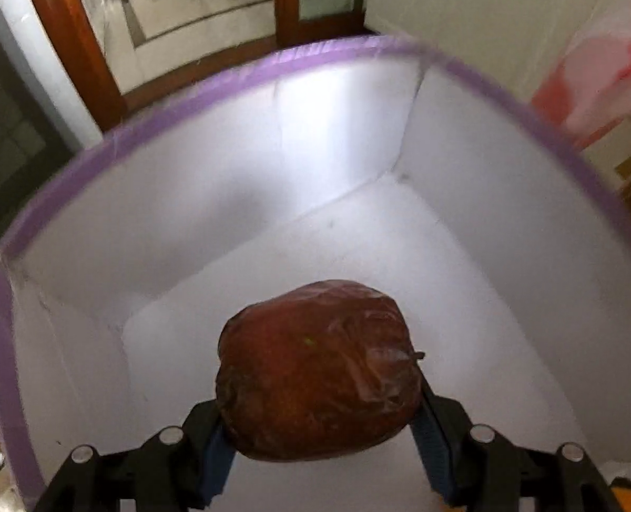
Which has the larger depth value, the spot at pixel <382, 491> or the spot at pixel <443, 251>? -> That's the spot at pixel <443, 251>.
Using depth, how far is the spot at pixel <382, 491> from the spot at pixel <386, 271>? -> Best guess: 5.2 inches.
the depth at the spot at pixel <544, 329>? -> About 6.4 inches from the camera.
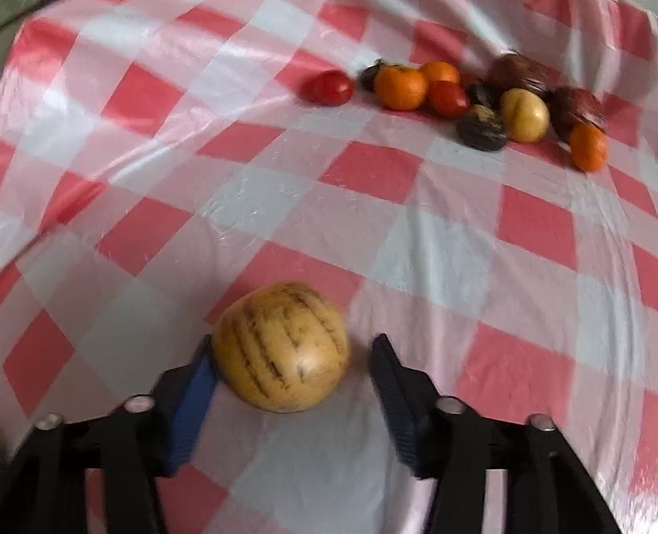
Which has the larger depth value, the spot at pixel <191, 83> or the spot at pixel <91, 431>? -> That's the spot at pixel <191, 83>.
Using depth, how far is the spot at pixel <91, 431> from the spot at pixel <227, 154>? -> Best guess: 8.5 inches.
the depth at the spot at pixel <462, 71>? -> About 11.1 inches from the camera.
